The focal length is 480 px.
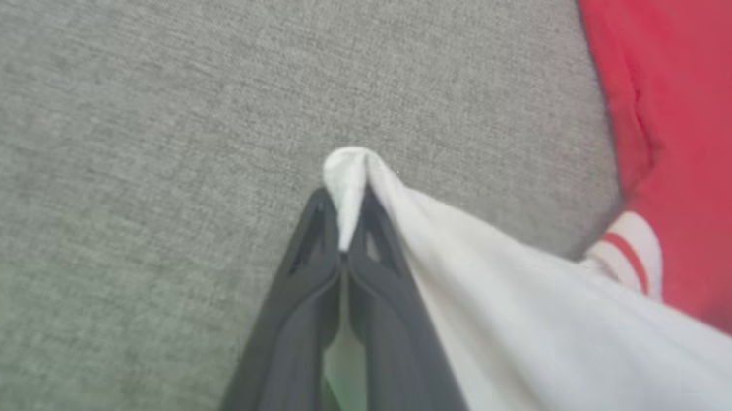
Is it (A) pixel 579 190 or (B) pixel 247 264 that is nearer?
(B) pixel 247 264

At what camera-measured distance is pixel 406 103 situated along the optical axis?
126mm

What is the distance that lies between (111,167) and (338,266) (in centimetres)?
5.4

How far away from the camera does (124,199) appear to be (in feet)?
0.314

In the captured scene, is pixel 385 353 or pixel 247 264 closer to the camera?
pixel 385 353

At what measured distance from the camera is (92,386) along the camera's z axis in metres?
0.083

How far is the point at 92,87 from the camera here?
4.09 inches

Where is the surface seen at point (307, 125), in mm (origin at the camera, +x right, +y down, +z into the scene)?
(-14, -19, 114)

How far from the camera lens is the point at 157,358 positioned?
8.7 centimetres

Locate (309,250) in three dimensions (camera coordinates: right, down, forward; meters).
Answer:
(-0.010, 0.008, 0.086)

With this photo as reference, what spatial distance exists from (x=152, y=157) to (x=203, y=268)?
2.7 centimetres

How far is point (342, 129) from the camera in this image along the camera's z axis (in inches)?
4.57

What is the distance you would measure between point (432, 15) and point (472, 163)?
55 millimetres

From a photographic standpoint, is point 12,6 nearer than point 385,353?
No

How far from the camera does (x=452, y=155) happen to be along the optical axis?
0.122 metres

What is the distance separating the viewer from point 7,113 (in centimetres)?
9.6

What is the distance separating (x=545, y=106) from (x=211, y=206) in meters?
0.098

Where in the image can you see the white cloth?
(621, 378)
